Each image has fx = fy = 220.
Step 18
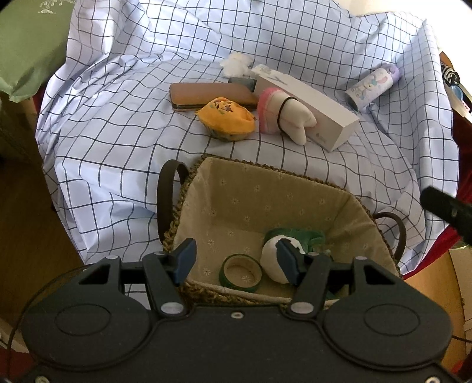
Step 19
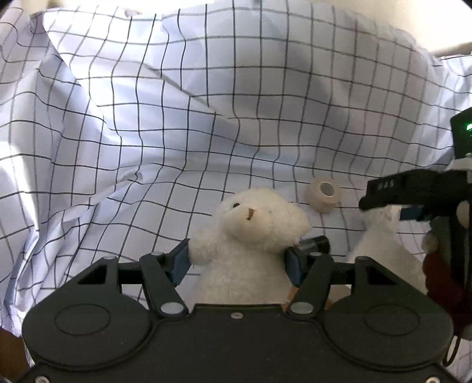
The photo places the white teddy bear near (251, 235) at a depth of 11.6 cm.
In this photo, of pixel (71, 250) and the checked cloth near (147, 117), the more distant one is the checked cloth near (147, 117).
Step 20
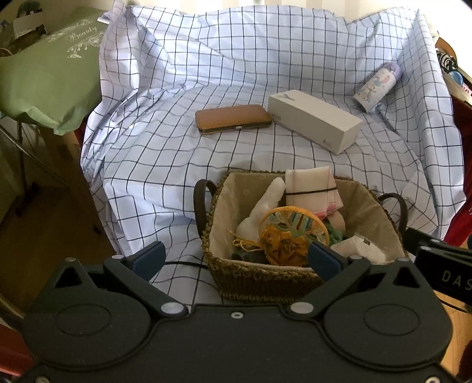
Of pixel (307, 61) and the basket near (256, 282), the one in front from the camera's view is the basket near (256, 282).
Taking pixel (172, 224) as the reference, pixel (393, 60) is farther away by 9.5 cm.
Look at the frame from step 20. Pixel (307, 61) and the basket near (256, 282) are 60.1 cm apart.
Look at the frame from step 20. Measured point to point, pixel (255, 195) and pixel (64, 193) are 140.2 cm apart.
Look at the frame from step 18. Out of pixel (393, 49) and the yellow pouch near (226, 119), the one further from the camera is pixel (393, 49).
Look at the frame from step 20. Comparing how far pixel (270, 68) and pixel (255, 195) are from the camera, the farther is pixel (270, 68).
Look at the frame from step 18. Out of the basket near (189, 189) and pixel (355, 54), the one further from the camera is pixel (355, 54).
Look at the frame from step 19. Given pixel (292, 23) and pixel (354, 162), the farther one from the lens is pixel (354, 162).
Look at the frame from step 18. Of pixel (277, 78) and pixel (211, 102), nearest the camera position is pixel (211, 102).
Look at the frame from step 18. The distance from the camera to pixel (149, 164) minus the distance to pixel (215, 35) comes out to -18.9 cm.
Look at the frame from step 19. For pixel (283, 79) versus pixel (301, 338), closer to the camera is pixel (301, 338).
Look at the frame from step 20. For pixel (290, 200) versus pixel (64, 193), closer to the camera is pixel (290, 200).
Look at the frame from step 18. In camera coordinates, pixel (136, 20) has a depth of 38.3 cm.
